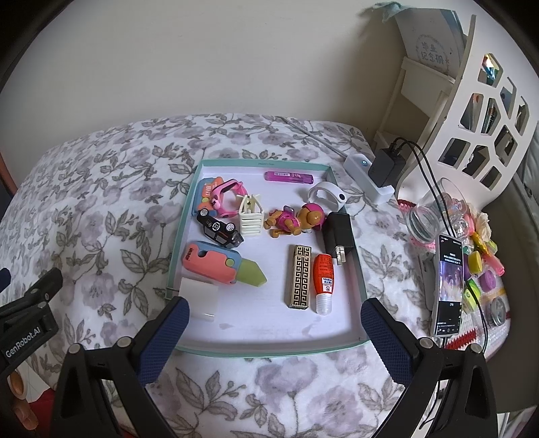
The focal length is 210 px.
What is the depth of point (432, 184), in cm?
31.7
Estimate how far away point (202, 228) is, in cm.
28.3
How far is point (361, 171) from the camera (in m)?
0.36
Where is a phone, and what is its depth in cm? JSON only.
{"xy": [448, 286], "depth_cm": 22.7}
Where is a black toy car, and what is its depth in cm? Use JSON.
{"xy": [221, 229], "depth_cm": 25.1}
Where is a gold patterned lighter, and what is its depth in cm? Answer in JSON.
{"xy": [299, 276], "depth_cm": 24.3}
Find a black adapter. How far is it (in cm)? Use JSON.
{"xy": [378, 168], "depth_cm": 31.7}
